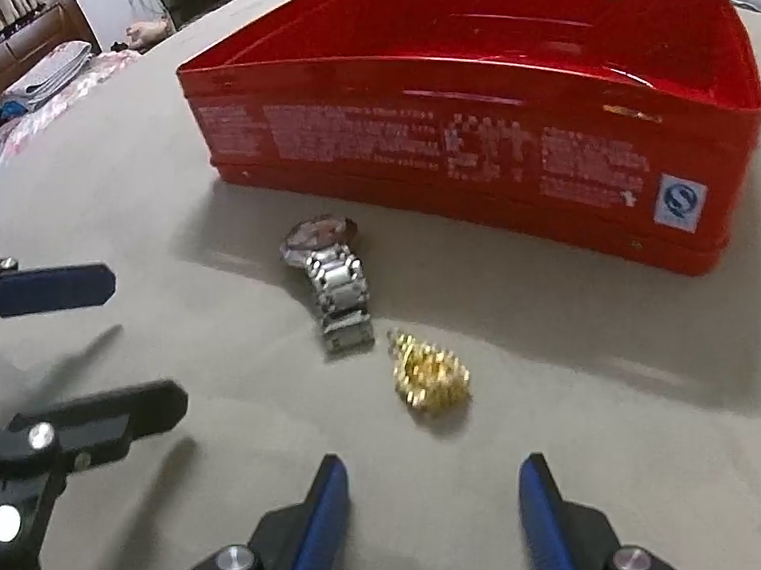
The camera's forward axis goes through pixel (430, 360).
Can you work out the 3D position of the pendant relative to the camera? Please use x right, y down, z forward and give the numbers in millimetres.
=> (-1, 8, 143)
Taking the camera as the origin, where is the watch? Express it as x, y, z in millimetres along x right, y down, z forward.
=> (-34, -23, 158)
